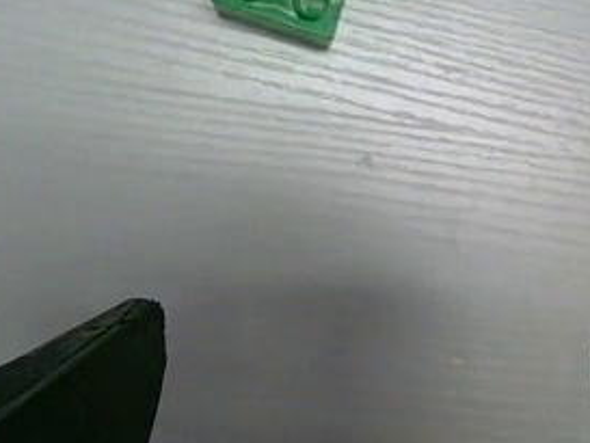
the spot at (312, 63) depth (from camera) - 23.4 centimetres.
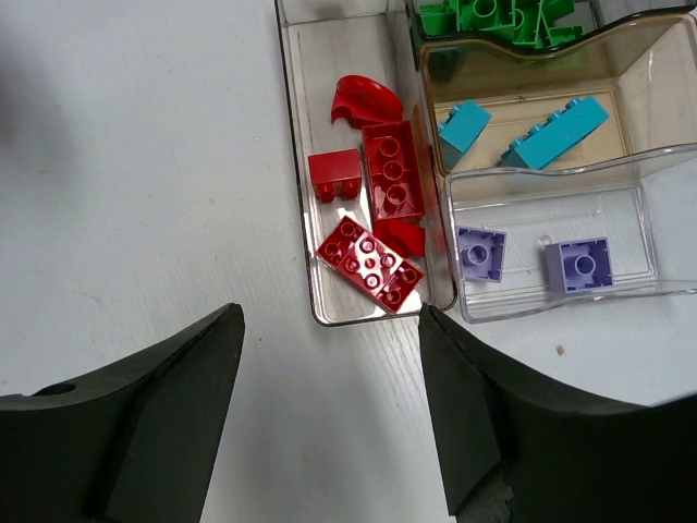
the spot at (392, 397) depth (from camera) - 27.8 centimetres.
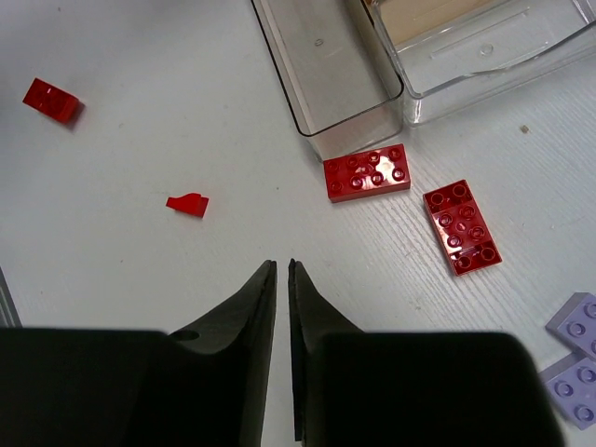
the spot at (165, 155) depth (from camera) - 36.1 centimetres.
